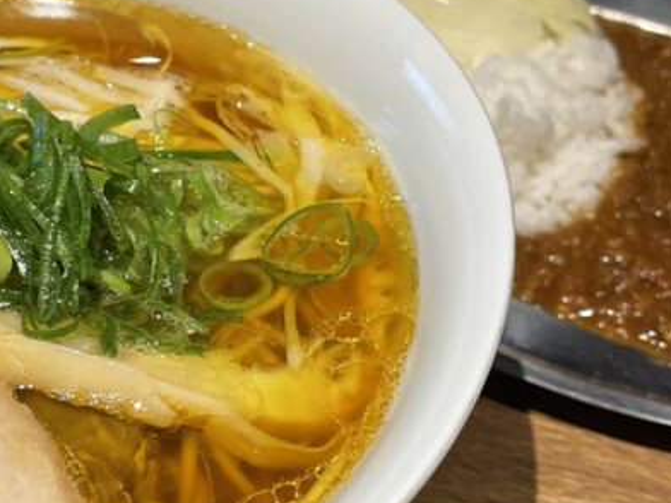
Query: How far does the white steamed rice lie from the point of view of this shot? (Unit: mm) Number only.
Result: 460
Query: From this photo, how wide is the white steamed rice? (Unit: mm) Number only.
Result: 51
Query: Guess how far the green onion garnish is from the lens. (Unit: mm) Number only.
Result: 330
